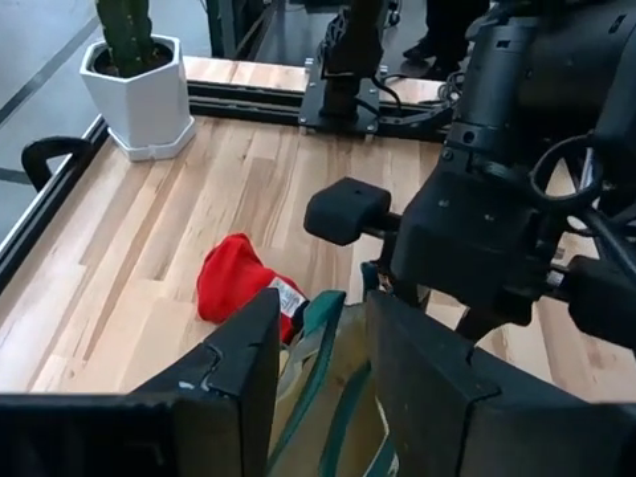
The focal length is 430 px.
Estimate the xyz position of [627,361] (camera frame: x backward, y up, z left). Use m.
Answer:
(-0.489, -0.134, -0.336)

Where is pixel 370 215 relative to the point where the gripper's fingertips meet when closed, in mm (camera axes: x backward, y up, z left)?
(-152, 34, -29)

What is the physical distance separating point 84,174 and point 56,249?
0.14 meters

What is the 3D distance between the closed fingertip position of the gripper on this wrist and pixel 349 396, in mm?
218

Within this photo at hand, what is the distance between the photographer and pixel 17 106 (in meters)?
2.07

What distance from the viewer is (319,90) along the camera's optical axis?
2.412ft

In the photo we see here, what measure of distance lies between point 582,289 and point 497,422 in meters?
0.19

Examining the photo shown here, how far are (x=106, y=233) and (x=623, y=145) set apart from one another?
0.55 metres

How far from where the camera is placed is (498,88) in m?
0.21

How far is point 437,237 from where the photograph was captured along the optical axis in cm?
19.3

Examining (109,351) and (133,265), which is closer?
(109,351)

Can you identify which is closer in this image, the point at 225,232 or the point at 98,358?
the point at 98,358

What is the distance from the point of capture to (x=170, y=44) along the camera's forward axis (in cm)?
59.8

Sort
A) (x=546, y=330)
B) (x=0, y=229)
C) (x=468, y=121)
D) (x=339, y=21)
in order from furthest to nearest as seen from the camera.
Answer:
(x=0, y=229), (x=339, y=21), (x=546, y=330), (x=468, y=121)

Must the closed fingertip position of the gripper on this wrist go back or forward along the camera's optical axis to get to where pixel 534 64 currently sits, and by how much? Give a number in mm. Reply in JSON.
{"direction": "forward", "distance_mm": 78}

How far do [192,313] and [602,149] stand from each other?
42.6 centimetres

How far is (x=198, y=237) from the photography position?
1.817ft

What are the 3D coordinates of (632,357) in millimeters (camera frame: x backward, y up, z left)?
(-493, -130, -344)

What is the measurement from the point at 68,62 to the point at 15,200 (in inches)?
44.55

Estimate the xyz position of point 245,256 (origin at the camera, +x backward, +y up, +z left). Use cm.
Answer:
(-46.8, -2.0, 8.0)

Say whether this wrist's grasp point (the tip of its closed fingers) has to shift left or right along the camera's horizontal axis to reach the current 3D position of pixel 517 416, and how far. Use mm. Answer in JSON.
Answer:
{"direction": "right", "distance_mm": 21}

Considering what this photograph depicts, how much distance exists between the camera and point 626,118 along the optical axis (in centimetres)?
14.4

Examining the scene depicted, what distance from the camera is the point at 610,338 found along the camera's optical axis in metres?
0.21

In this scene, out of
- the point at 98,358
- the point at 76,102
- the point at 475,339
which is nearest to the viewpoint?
the point at 475,339

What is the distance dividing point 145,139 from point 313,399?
1.565 ft

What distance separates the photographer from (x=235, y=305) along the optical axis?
0.45 meters

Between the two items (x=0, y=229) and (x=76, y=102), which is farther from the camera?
(x=76, y=102)
